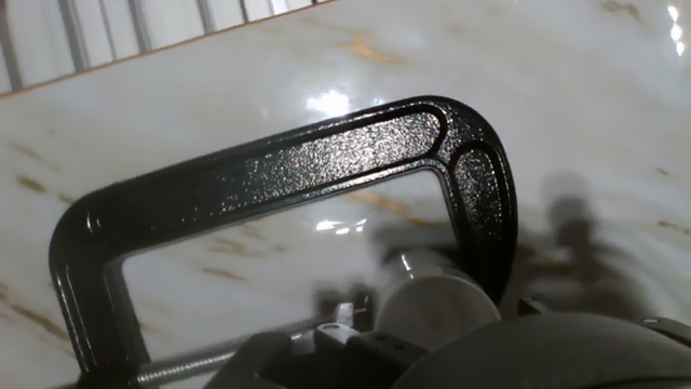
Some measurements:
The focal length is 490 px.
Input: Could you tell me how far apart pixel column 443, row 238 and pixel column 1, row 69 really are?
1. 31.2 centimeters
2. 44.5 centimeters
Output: 1.
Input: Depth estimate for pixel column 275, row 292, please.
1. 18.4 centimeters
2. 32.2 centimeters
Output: 2.
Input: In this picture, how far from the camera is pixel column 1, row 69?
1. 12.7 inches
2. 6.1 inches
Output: 1.
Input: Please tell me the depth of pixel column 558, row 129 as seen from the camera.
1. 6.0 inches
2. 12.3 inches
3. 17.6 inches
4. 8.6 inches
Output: 2.
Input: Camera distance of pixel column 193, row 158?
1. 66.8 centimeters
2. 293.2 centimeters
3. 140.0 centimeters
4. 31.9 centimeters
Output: 4.
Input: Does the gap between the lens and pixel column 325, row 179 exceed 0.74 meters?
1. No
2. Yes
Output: 1.
